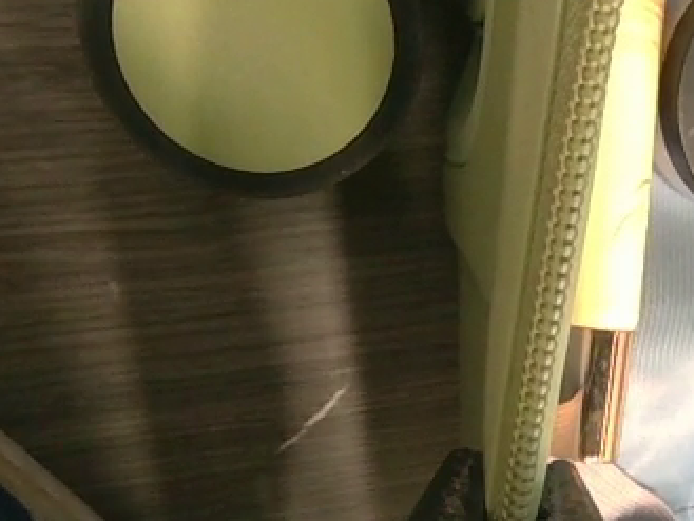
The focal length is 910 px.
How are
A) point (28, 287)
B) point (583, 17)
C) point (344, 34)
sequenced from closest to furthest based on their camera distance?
point (583, 17)
point (344, 34)
point (28, 287)

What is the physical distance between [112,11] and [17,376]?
98mm

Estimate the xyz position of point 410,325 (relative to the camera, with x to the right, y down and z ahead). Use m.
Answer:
(0.016, 0.016, 0.225)

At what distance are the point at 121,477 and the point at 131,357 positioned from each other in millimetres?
31

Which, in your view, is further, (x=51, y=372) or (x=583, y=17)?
(x=51, y=372)

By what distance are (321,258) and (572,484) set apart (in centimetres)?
11.1

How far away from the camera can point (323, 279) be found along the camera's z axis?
0.22m

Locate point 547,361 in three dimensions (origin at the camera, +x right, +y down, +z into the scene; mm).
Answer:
(23, 11, 101)

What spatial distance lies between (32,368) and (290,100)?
9.8 centimetres

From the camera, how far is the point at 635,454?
0.734 ft

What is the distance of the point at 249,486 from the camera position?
232mm

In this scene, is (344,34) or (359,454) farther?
(359,454)

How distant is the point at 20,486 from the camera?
0.732 feet

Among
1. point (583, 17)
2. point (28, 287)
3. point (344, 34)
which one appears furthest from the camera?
point (28, 287)

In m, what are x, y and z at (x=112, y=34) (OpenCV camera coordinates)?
(-0.035, -0.035, 0.157)

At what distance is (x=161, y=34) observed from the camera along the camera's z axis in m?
0.16

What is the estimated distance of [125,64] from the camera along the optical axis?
158mm

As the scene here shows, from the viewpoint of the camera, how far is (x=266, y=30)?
0.510 feet

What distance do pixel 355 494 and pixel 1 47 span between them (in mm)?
128

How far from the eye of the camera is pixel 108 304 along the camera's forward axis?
0.22 m

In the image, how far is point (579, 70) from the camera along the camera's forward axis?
92 mm

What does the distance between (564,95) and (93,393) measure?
0.16 m
